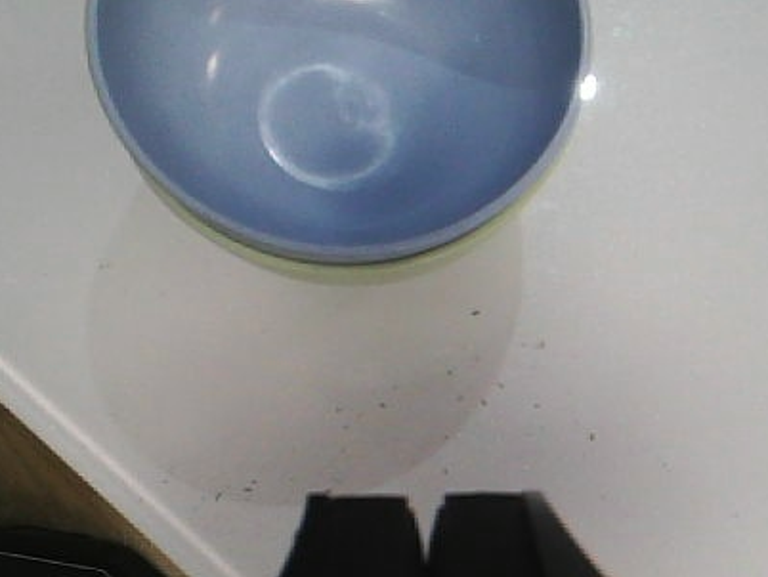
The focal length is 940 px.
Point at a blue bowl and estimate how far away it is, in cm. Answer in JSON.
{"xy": [335, 58], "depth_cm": 32.0}
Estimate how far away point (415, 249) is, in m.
0.245
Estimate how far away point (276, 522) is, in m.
0.285
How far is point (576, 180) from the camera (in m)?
0.323
